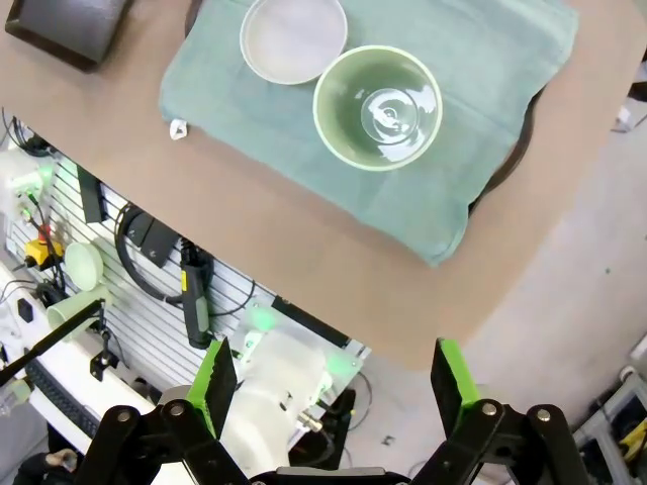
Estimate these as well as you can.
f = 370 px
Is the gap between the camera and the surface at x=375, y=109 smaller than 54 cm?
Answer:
Yes.
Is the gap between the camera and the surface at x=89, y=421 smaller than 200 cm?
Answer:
Yes.
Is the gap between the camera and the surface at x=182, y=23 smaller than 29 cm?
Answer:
No.
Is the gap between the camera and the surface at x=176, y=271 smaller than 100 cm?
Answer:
Yes.
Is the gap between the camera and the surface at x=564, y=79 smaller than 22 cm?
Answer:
No.
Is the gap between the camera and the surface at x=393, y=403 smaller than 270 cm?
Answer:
Yes.
